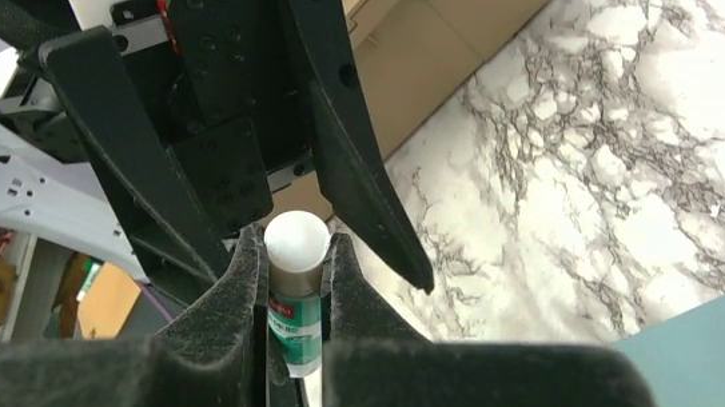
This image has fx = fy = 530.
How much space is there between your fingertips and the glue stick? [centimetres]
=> 1.8 cm
